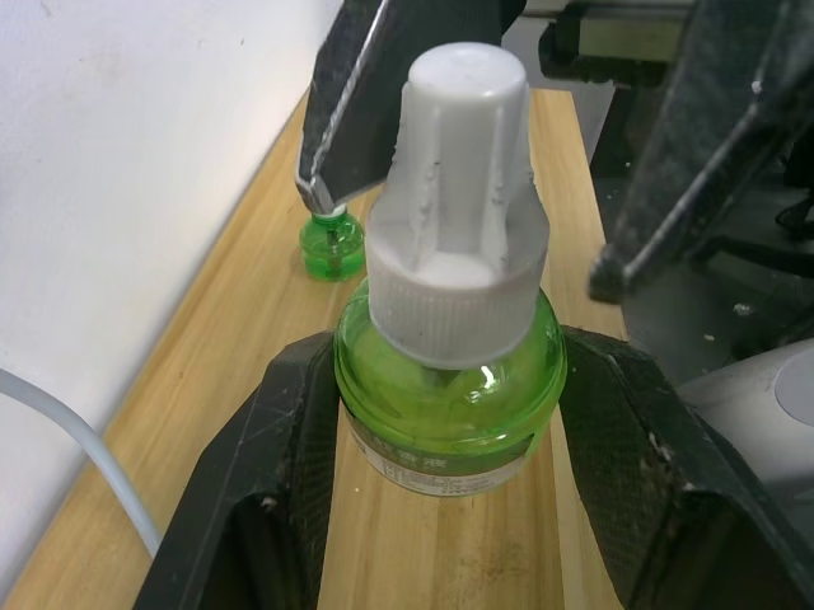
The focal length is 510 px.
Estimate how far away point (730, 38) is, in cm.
5.7
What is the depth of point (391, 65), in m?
0.067
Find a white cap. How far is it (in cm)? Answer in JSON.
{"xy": [455, 242], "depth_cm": 6.0}
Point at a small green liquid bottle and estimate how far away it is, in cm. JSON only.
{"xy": [332, 240], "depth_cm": 32.2}
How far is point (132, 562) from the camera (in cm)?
22.4
